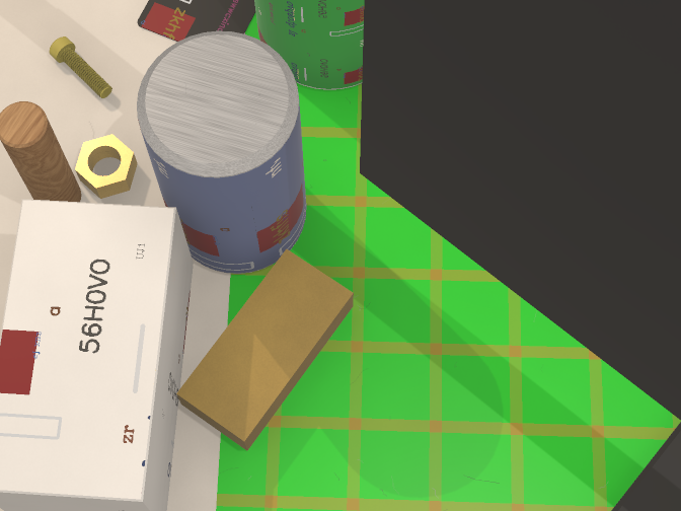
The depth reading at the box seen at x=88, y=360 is 55cm.
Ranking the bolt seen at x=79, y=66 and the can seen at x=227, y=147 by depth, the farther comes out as the bolt.
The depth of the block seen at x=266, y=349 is 60cm.
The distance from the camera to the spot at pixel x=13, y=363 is 55cm.
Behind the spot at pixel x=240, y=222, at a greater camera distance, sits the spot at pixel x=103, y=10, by 12cm.
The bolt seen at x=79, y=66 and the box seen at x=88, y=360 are 18cm apart.
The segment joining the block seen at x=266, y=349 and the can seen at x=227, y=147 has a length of 12cm.
